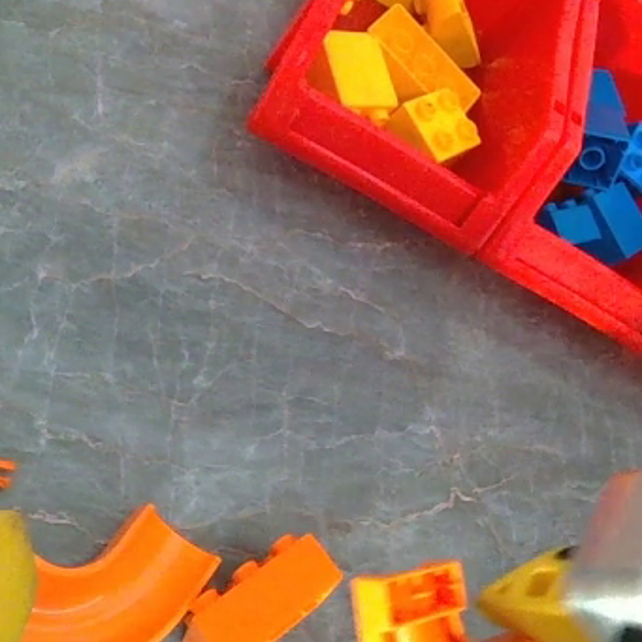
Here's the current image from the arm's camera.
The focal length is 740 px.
- the straight orange brick @ (270,597) side relative to gripper (left/right): left
- shift to point the gripper at the orange arch @ (102,612) (inches; count right and down as positive): (-3.5, 4.8)
- forward gap from the jaw tips along the gripper's pointing direction to the straight orange brick @ (270,597) (inches): 4.0
